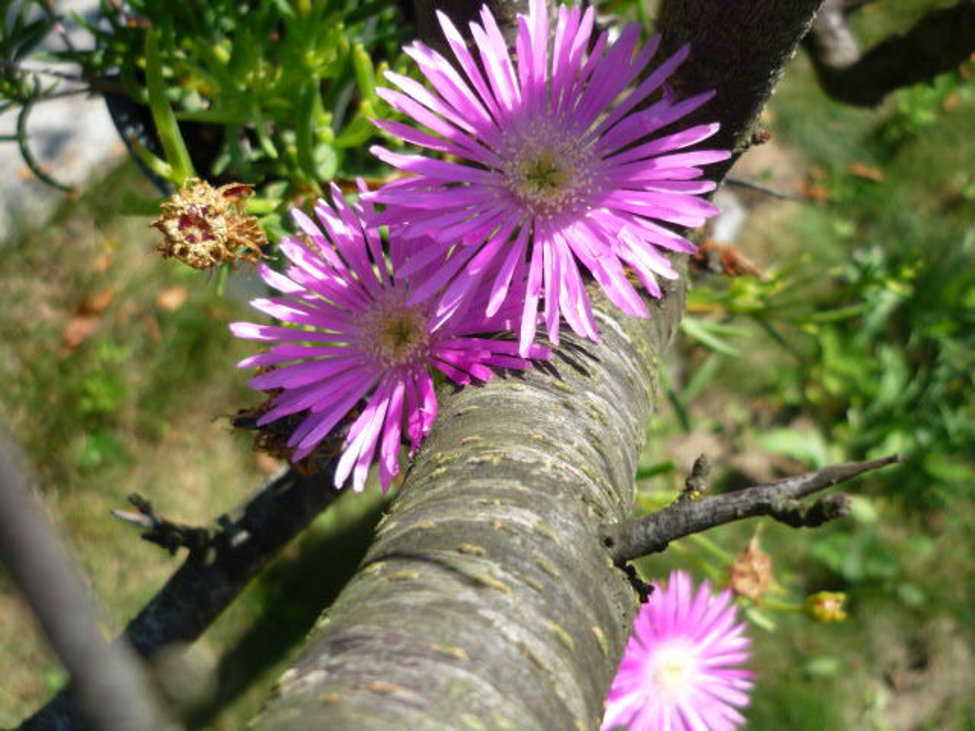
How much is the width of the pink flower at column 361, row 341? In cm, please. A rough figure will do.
5 cm
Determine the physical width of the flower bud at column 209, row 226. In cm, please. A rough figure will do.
2 cm
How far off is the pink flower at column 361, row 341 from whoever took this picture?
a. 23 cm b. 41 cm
a
